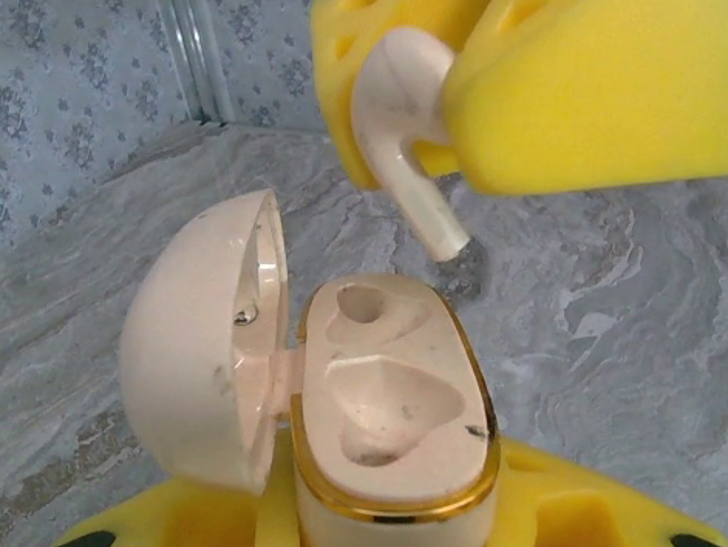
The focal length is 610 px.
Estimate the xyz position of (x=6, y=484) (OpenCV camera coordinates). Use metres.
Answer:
(-0.210, 0.124, 0.361)

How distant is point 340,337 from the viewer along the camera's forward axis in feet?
0.245

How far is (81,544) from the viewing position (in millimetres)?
64

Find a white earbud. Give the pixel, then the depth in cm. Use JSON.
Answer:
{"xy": [398, 130], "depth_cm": 5.9}

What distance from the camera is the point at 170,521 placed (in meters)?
0.068

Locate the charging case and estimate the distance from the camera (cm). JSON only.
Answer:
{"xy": [390, 468], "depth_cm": 6.0}

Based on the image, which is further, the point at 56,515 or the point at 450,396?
the point at 56,515

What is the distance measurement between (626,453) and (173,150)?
0.544 m

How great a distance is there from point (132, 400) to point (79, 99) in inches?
25.23

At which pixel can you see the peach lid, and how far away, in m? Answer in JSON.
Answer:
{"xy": [198, 337], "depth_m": 0.061}

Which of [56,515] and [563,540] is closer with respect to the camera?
[563,540]

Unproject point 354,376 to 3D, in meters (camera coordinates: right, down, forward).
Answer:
(-0.001, 0.012, 0.071)

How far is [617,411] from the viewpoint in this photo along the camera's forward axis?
36.7 centimetres

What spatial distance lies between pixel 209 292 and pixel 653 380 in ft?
1.249

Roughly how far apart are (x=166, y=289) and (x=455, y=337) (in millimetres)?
35

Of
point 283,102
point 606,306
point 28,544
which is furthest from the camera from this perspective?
point 283,102

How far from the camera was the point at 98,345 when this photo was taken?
44.5 centimetres

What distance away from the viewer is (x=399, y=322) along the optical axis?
7.7cm

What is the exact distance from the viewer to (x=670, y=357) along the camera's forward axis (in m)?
0.395

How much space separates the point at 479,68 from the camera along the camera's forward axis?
0.055 metres
